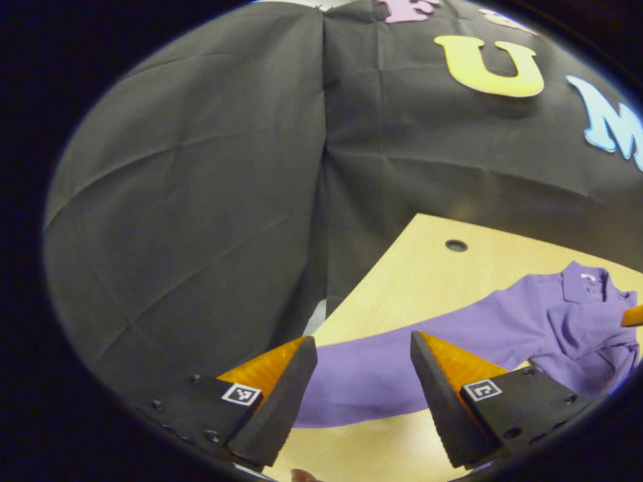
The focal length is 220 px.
(1) In this picture, how far from the camera is point <291, 94>? Use m. Digits only.
Solution: 0.638
(2) Compute the depth difference, point <318, 290> minus point <528, 164>. Use m. Digits only.
Solution: 0.679
(3) How far does the camera sit from point <289, 119>? Use m. Digits only.
Solution: 0.674
